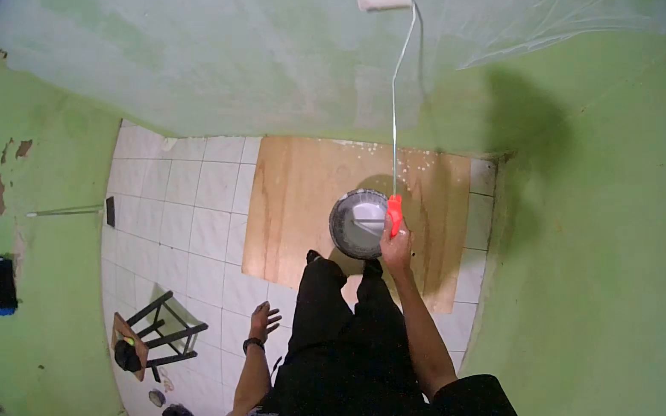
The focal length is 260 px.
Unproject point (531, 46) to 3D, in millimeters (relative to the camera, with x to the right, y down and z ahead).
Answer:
(477, -403, 414)

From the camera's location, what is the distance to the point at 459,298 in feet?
4.088

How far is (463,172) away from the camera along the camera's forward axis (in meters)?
1.311

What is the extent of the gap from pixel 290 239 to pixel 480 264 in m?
1.071

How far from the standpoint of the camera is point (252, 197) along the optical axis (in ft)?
4.940

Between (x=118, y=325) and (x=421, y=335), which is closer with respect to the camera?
(x=421, y=335)

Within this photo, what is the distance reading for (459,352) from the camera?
124.2 centimetres

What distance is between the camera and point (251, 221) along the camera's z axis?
4.906 feet

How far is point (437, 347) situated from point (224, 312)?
1.422m

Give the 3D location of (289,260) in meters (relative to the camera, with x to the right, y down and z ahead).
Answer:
(-0.246, 0.290, 1.446)

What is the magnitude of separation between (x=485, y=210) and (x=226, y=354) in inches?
71.24

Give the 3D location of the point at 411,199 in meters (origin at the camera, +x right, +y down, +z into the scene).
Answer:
(0.414, -0.047, 1.347)

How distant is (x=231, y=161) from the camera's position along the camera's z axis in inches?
60.76

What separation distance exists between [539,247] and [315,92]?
103.7 cm

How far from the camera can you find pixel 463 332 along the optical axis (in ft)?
4.029

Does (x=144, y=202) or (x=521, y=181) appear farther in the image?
(x=144, y=202)

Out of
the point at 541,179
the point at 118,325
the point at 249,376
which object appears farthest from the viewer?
the point at 118,325

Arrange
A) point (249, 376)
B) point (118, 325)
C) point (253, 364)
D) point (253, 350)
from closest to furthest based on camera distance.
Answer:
point (249, 376) → point (253, 364) → point (253, 350) → point (118, 325)

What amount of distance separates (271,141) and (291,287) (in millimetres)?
854

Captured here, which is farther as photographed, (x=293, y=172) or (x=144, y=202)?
(x=144, y=202)

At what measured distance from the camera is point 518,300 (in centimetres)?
82.5

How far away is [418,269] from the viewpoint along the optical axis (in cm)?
128.8

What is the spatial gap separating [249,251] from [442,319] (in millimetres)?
1162
